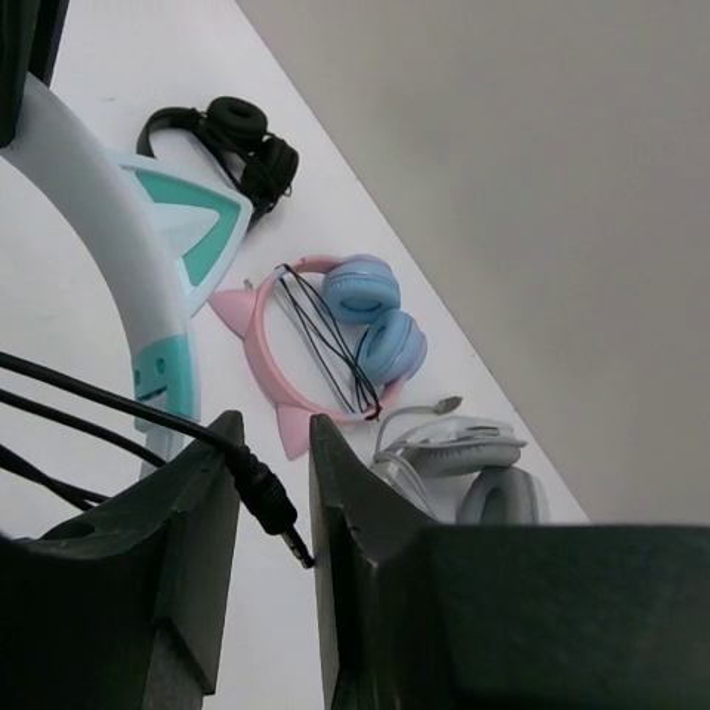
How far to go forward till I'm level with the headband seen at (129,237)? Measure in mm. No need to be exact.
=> The along-axis distance from the fingertips to the headband seen at (129,237) works out to 40 mm.
